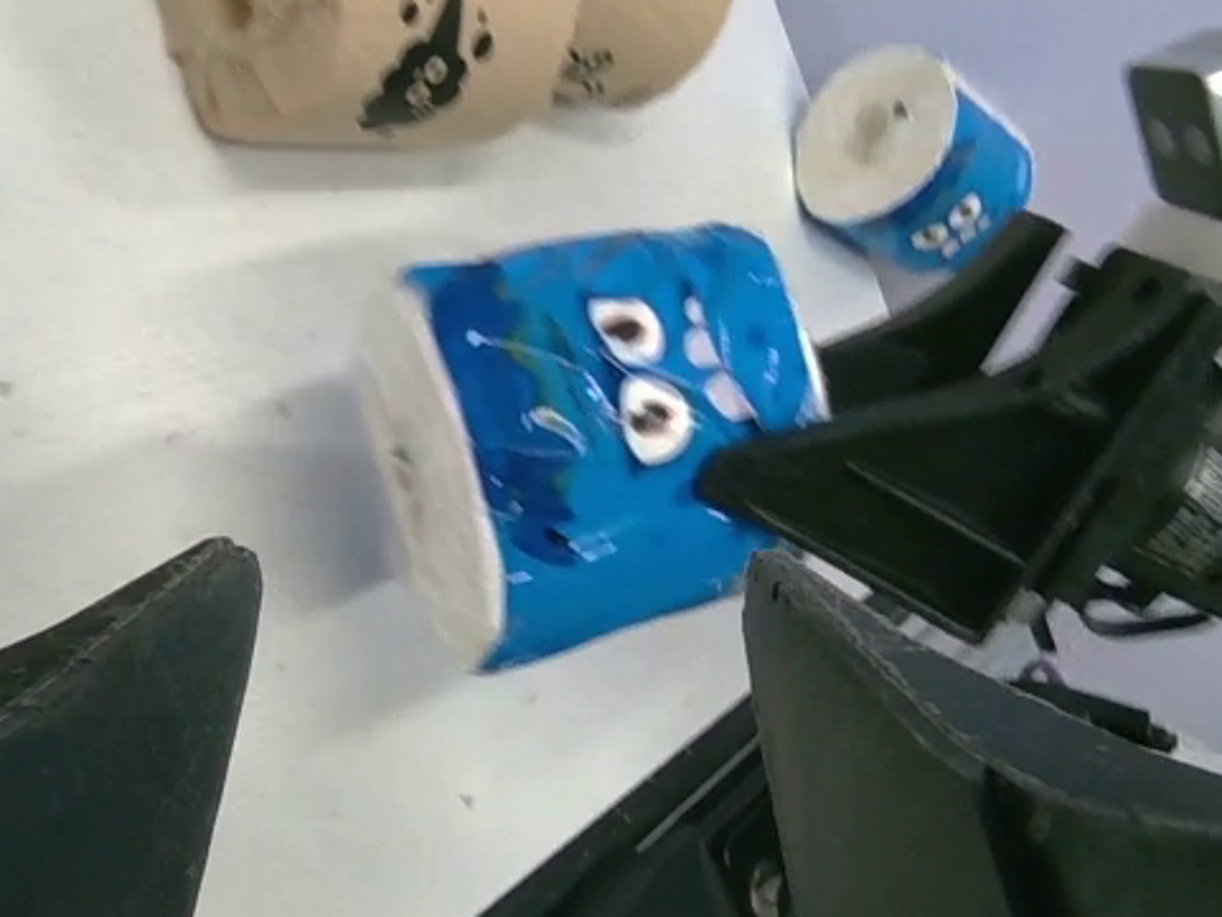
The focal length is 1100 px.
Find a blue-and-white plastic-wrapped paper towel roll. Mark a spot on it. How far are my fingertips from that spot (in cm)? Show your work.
Where the fingertips would meet: at (494, 568), depth ≈ 14.9 cm
Blue-and-white plastic-wrapped paper towel roll: at (908, 156), depth ≈ 62.5 cm
Ahead = object depth − fingertip depth = 62.5 − 14.9 = 47.6 cm
Right of the fingertips ≈ 22.0 cm
Down from the fingertips ≈ -18.0 cm
Distance = √(ahead² + right² + down²) = √(47.6² + 22.0² + (-18.0)²) = 55.4 cm
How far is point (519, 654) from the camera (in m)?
0.277
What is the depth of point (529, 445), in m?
0.260
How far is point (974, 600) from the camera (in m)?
0.277
